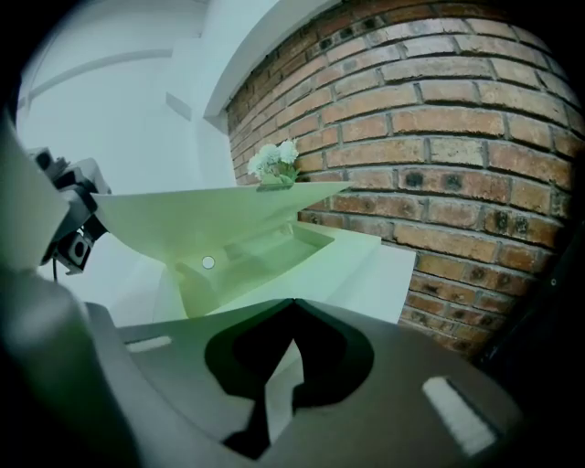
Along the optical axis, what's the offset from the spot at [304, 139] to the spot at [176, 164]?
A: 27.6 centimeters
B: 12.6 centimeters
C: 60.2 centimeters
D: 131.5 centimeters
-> A
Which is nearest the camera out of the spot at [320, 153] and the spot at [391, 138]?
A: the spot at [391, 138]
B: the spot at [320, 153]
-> A
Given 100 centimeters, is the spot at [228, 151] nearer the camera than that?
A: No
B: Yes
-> B
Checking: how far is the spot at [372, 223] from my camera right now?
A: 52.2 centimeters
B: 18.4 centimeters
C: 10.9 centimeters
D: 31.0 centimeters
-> D
